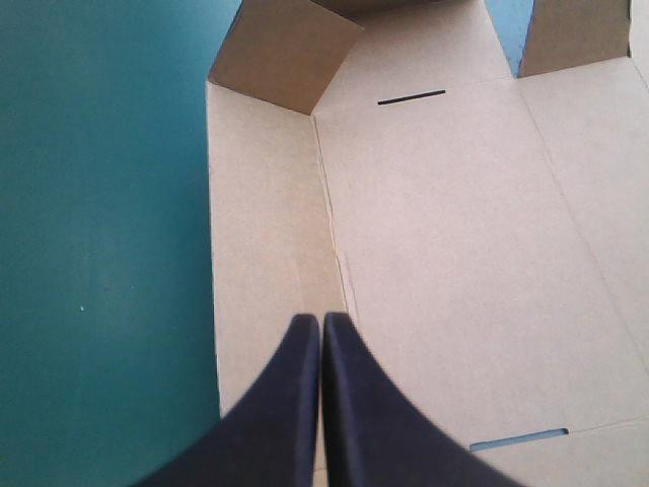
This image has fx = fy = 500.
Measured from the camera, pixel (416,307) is 36.1 cm away.
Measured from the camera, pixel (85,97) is 49.6 cm away.
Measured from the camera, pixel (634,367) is 32.7 cm away.
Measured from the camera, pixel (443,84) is 46.7 cm away.
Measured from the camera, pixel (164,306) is 37.9 cm away.
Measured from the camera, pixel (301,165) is 41.8 cm away.
